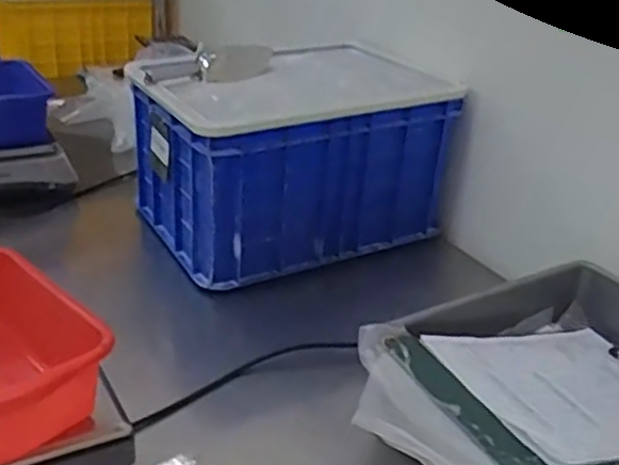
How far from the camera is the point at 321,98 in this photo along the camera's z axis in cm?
110.4

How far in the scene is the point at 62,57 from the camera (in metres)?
2.09

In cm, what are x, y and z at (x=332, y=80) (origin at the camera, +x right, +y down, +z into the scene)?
(3.8, -24.9, 118.0)

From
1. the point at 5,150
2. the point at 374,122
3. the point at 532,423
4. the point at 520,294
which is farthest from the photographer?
the point at 5,150

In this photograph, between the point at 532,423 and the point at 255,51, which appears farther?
the point at 255,51

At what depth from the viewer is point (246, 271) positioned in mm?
1103

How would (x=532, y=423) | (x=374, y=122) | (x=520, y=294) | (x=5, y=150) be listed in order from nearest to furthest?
(x=532, y=423)
(x=520, y=294)
(x=374, y=122)
(x=5, y=150)

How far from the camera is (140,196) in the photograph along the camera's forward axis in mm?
1274

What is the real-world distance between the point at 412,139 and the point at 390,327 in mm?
438

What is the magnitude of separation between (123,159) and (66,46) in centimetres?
68.7

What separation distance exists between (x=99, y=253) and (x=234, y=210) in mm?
493

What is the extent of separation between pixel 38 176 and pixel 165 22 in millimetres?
1051

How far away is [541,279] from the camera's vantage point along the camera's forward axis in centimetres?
95.7

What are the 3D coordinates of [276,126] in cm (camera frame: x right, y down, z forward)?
(-4.7, -15.1, 102.0)

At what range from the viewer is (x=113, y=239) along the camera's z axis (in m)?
1.43

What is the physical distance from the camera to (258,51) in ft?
3.97

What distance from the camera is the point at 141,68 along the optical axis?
1161 millimetres

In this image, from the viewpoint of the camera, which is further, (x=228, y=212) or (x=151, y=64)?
(x=151, y=64)

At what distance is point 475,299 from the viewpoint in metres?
0.91

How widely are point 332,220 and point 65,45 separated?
130.8 cm

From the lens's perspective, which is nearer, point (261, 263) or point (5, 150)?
point (261, 263)

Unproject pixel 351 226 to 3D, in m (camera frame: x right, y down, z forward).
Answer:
(0.068, -0.010, 1.179)

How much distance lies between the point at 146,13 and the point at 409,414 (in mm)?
1757
